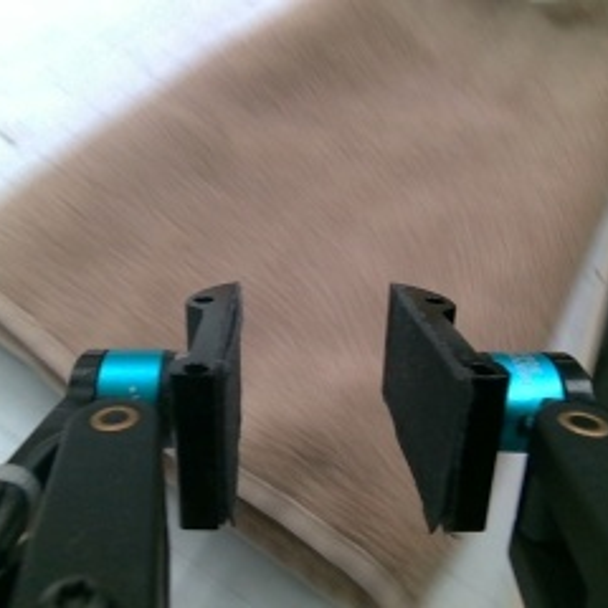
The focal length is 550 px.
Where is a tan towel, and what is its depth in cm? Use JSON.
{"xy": [393, 143], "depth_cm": 27.0}
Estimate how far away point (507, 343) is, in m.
0.21
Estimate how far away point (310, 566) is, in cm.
15.9
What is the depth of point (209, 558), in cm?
16.2
